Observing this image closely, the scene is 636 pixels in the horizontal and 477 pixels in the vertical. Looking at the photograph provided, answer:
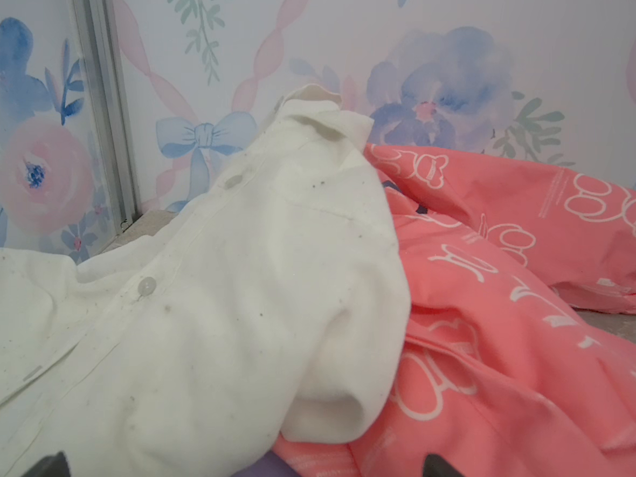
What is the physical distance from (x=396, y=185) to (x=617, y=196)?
0.17 meters

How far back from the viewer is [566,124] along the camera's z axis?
0.46m

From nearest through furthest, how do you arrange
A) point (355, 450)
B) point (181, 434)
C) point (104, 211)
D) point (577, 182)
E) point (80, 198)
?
point (181, 434) < point (355, 450) < point (577, 182) < point (80, 198) < point (104, 211)

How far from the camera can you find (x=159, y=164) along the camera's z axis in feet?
1.62

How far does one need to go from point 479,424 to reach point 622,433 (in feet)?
0.14

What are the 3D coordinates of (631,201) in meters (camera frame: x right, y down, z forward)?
(0.243, -0.025, 0.352)

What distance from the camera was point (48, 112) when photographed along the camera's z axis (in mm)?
357

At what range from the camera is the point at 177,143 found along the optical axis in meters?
0.48

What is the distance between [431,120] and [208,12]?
28.3 centimetres

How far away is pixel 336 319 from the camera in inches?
5.36

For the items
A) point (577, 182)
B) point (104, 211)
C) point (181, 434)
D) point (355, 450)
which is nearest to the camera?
point (181, 434)

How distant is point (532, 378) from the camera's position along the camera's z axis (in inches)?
5.75

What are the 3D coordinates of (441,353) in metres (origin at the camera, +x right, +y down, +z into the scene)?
(0.044, 0.041, 0.145)

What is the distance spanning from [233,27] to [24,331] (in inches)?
14.71

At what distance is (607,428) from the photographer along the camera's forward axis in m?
0.13

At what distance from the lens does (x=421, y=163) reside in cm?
33.9

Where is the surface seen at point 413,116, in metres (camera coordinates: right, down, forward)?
(0.104, -0.131, 0.463)

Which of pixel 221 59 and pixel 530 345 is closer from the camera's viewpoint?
pixel 530 345

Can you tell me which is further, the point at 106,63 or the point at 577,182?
the point at 106,63

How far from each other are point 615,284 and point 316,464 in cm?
33.3

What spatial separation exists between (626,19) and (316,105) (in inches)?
13.16

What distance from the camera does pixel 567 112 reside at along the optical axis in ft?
1.50

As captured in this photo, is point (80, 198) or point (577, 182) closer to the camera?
point (577, 182)
